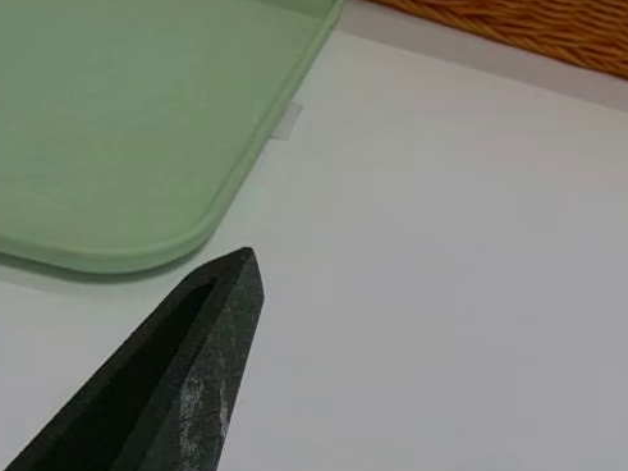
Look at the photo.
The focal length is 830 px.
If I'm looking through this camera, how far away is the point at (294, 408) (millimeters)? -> Close to 238 mm.
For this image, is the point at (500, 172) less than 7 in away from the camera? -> no
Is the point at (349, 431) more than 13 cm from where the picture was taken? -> yes
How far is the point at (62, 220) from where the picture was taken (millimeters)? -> 290 mm from the camera.
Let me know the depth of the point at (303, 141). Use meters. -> Approximately 0.350 m.
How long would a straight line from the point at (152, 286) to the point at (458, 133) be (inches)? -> My estimate is 6.5 in.
